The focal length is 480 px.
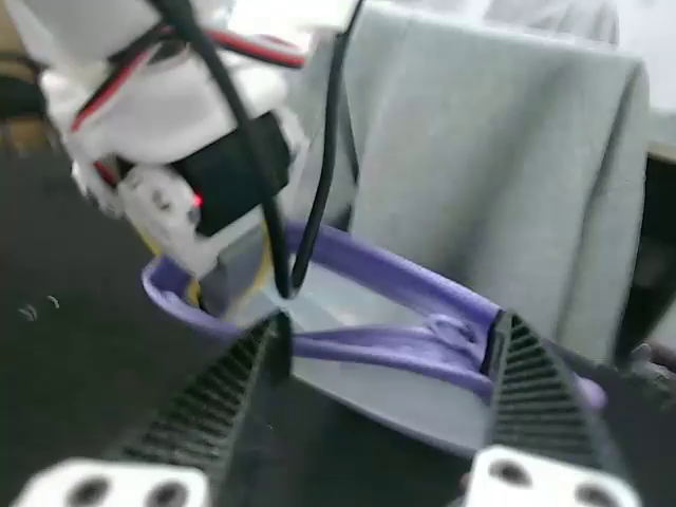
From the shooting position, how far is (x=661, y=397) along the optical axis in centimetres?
36.5

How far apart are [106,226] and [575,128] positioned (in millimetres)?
480

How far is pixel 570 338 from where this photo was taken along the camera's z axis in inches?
23.25

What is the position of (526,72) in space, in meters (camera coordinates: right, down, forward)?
(0.196, -0.177, 0.487)

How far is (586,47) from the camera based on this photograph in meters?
0.467

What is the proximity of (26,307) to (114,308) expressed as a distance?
0.062 metres

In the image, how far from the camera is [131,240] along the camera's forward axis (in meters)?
0.457

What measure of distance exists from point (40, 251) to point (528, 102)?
48.9cm

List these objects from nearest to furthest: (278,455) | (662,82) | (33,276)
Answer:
1. (278,455)
2. (33,276)
3. (662,82)

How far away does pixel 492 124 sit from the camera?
0.513m

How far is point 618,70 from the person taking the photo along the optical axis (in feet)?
1.531

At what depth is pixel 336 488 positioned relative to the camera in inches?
10.74

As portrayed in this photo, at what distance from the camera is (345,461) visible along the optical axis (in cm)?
28.8

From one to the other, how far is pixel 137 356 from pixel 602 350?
21.08 inches

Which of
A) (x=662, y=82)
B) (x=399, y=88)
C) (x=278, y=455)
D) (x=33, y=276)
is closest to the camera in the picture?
(x=278, y=455)

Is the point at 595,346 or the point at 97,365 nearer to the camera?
the point at 97,365

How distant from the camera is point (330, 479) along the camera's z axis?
27.7 cm

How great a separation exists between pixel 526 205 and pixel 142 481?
0.523 m

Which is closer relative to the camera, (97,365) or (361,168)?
(97,365)

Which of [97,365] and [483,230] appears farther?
[483,230]

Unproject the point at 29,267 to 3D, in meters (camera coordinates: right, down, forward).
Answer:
(-0.255, 0.017, 0.405)

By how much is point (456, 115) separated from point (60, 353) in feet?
1.419

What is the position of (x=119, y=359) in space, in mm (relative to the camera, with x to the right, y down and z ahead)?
(-147, 77, 333)
